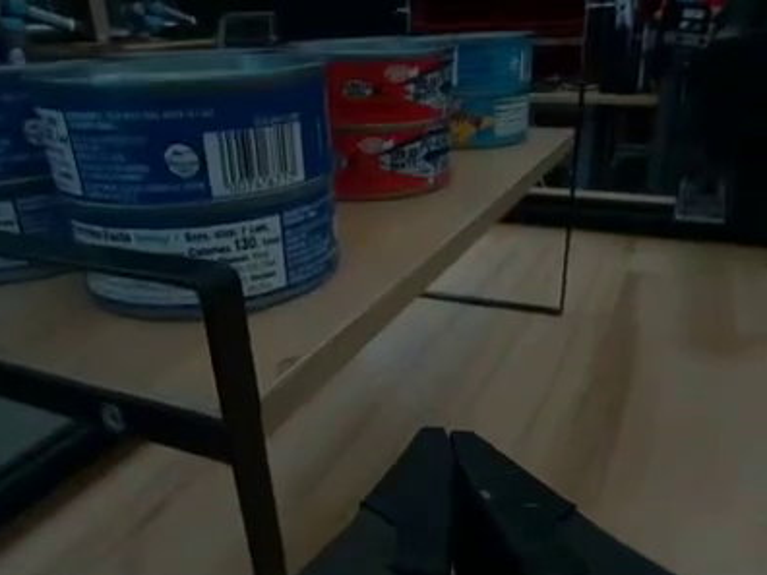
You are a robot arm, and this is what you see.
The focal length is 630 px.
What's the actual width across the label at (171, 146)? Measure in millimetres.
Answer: Close to 27 millimetres.
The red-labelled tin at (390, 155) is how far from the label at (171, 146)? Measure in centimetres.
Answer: About 14 centimetres.
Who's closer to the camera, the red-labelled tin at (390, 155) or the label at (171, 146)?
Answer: The label is nearer.
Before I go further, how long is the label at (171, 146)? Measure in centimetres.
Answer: It's 7 centimetres long.
